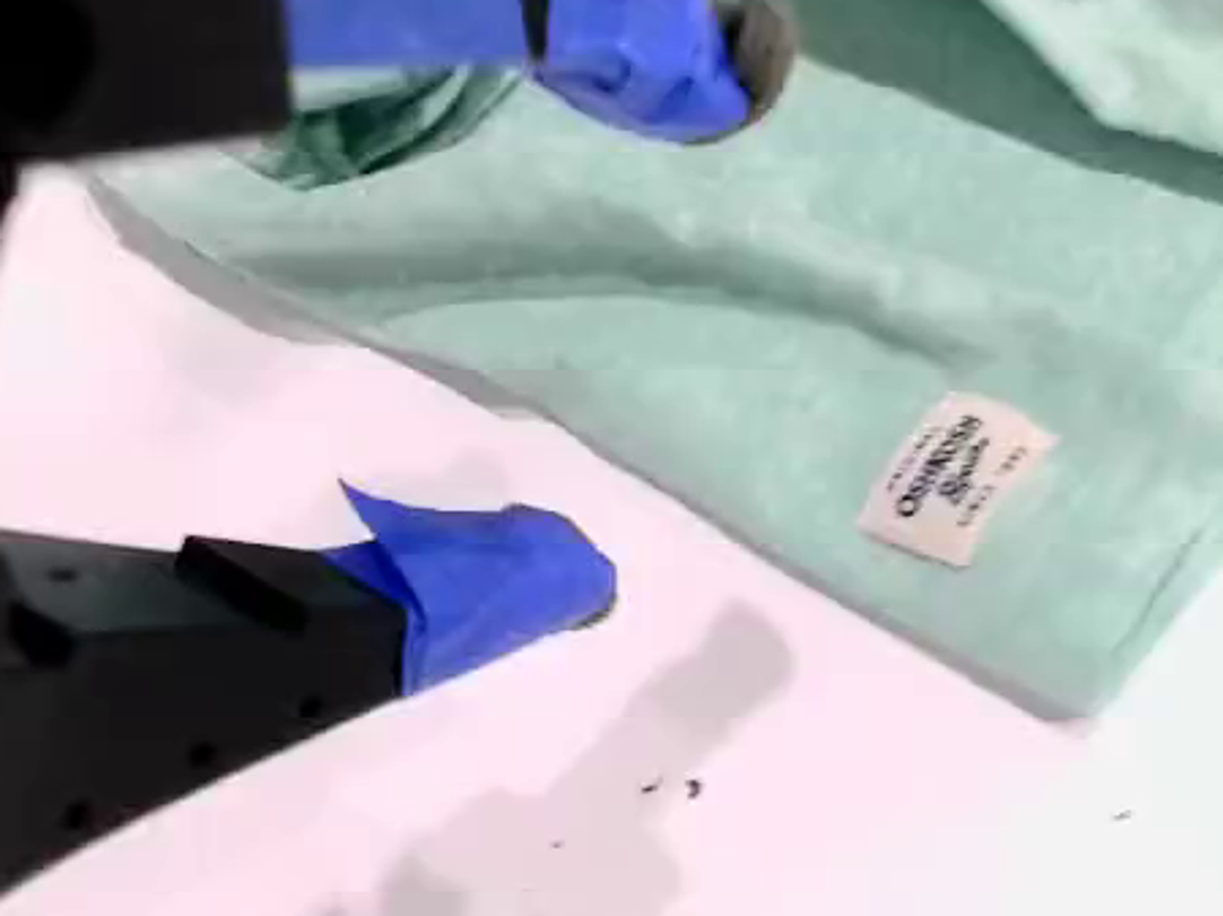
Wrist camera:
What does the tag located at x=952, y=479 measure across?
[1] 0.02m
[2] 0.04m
1

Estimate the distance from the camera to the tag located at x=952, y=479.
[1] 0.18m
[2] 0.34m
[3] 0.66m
1

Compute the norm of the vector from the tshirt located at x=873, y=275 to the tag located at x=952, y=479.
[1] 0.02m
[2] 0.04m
2

